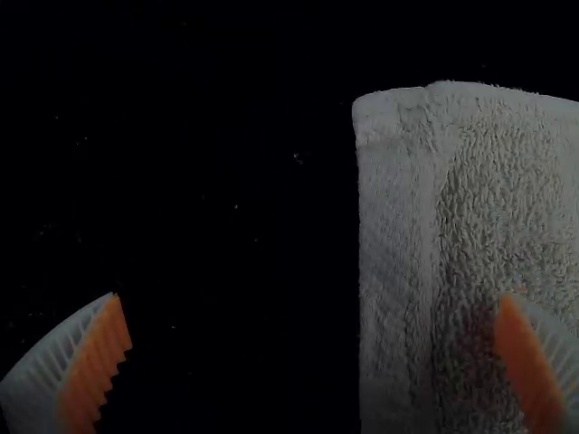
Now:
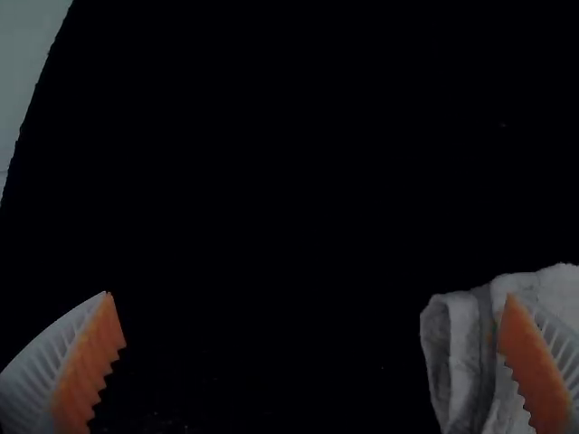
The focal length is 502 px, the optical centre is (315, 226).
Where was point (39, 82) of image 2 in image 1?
out of view
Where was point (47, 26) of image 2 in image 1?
out of view
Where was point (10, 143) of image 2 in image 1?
out of view
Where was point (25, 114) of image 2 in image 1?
out of view
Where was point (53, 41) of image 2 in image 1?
out of view
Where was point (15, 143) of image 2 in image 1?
out of view
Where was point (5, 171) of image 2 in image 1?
out of view
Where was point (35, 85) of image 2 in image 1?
out of view
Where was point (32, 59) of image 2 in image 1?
out of view
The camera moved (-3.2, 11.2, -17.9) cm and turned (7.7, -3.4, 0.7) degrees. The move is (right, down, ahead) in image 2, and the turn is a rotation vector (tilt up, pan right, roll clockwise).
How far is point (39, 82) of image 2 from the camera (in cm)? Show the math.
Same point in image 1: out of view, so can't triangulate
Estimated depth: about 31.9 cm
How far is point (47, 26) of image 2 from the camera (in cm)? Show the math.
Same point in image 1: out of view, so can't triangulate
Estimated depth: about 36.4 cm
